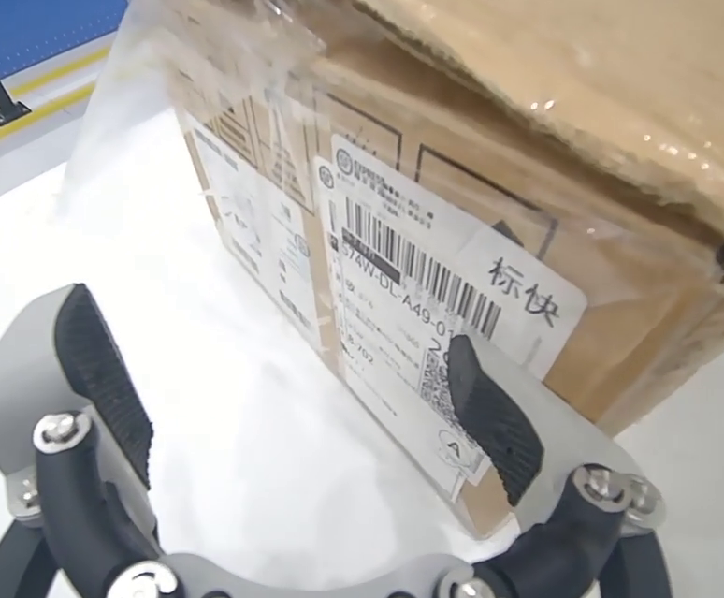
Input: which one is more distant the spot at 10,142 or the spot at 253,192
Output: spot at 10,142
Input: How far away does the spot at 184,258 sit from the point where this was shot (centimetres)? Roughly is fine. Just the number.
Output: 29
Input: I want the one farther from the camera, the spot at 565,485 or the spot at 61,594.
Output: spot at 61,594
Input: the depth at the spot at 395,459 (centimetres)? Roughly is fine. Just the number.
Output: 21
Input: Work out how far the spot at 61,594 is from the spot at 565,485. (in centimetres) Roughly is fine. Just the number.
Output: 21
